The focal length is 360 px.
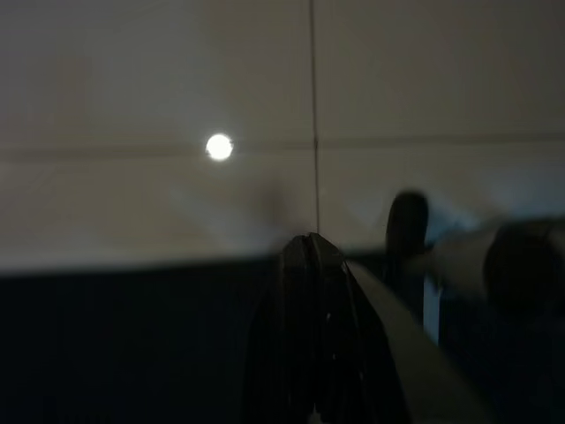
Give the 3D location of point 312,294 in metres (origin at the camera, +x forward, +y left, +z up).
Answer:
(0.079, -0.005, -0.019)

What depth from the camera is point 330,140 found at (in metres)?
0.635

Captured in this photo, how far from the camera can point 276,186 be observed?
2.041ft

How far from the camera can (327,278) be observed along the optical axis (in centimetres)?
8.1

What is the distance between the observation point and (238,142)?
61.2cm

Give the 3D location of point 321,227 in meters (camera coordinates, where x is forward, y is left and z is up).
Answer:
(0.619, -0.057, -0.029)

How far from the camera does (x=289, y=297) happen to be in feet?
0.261

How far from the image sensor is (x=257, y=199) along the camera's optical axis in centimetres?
61.2

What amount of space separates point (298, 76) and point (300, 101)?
41 millimetres

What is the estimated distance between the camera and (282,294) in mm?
80

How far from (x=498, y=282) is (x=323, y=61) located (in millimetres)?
455

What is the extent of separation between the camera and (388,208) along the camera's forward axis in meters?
0.636

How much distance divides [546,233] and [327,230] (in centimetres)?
35.3

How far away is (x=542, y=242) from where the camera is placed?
0.971ft

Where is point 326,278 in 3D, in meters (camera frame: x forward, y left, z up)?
(0.081, -0.008, -0.015)
